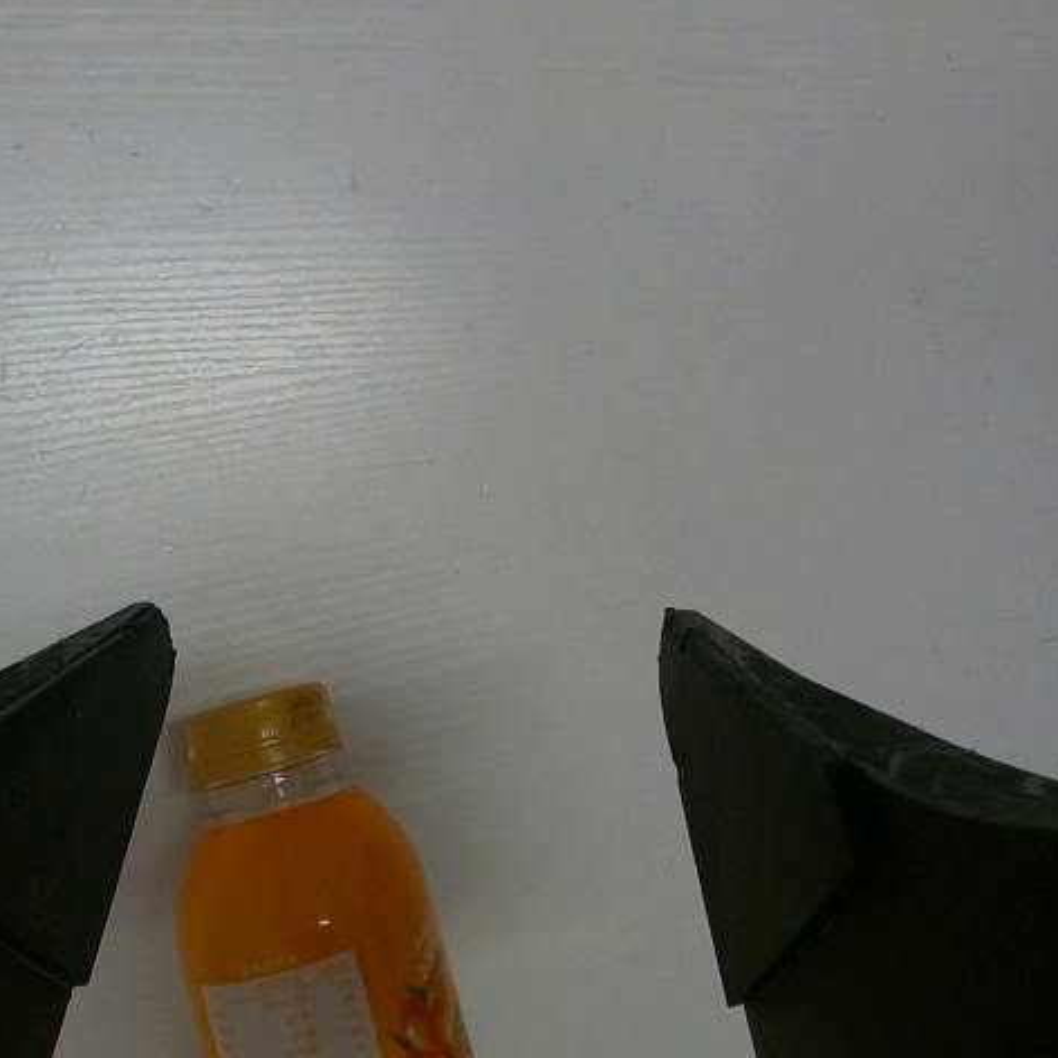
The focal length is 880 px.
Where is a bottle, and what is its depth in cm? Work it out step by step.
Pixel: (312, 951)
Edge pixels: (177, 926), (418, 862)
Size in the image = √((418 - 177)² + (926 - 862)²) = 249 px
Actual size ≈ 5.9 cm
Depth = focal length × actual size / size in the image = 880 × 5.9 / 249 = 20.9 cm
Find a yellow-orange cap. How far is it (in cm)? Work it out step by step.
Pixel: (272, 731)
Edge pixels: (186, 756), (333, 714)
Size in the image = √((333 - 186)² + (756 - 714)²) = 153 px
Actual size ≈ 3.7 cm
Depth = focal length × actual size / size in the image = 880 × 3.7 / 153 = 21.3 cm
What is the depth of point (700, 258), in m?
0.296
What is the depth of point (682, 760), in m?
0.135
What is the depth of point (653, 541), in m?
0.291
